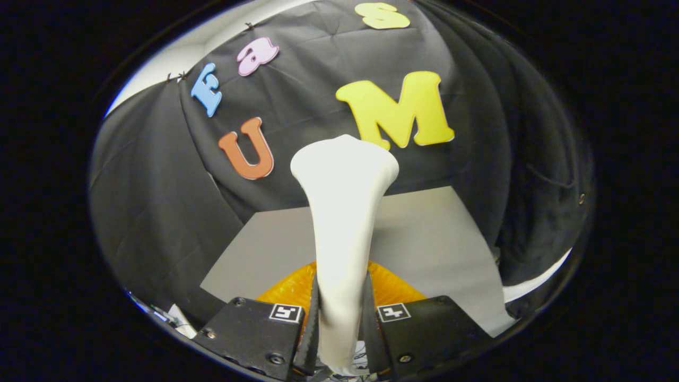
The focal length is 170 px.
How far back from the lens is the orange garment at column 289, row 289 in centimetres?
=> About 8.5 centimetres.
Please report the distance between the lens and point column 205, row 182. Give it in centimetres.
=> About 69.6 centimetres.
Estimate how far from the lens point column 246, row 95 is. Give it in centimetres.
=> About 51.6 centimetres.
